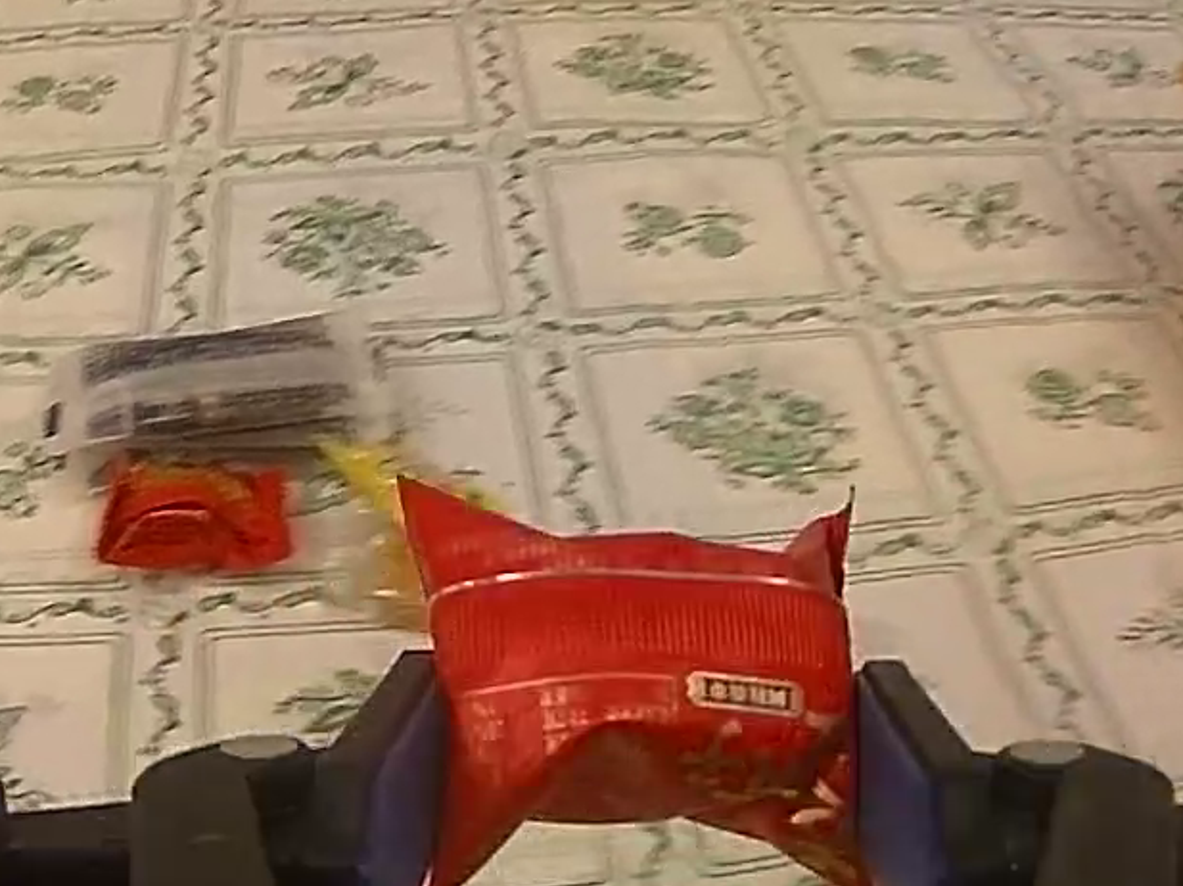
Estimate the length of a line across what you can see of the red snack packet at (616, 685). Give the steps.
True size ≈ 4.0 cm
Edge pixels: (443, 691), (850, 678)
Size in pixels = √((850 − 443)² + (691 − 678)²) = 407 px
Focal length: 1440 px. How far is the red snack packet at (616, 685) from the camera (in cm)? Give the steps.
Distance = focal length × true size ÷ size in pixels = 1440 × 4.0 ÷ 407 = 14.2 cm
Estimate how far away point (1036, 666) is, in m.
0.326
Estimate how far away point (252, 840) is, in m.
0.088
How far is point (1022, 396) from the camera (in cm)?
39.9
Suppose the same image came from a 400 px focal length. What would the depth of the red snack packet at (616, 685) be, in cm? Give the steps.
Distance = focal length × true size ÷ size in pixels = 400 × 4.0 ÷ 407 = 3.9 cm
